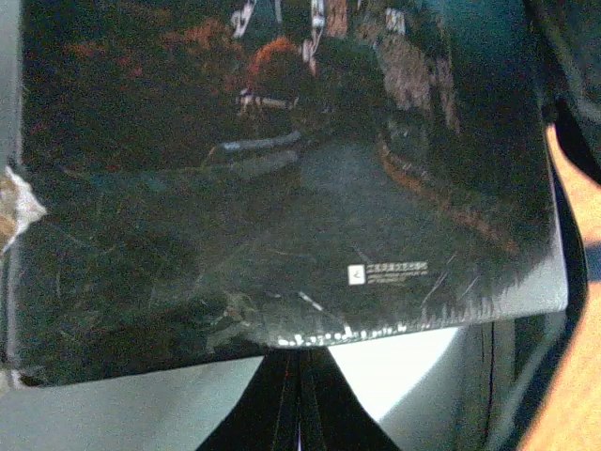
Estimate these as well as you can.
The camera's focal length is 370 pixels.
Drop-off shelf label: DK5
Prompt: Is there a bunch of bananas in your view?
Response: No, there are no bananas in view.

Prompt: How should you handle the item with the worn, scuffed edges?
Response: Grip it gently, avoiding the worn edges.

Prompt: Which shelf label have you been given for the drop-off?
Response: DK5

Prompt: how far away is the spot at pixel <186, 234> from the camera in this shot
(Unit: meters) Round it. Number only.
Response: 0.08

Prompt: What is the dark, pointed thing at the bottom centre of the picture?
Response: It looks like the tip of your own gripper.

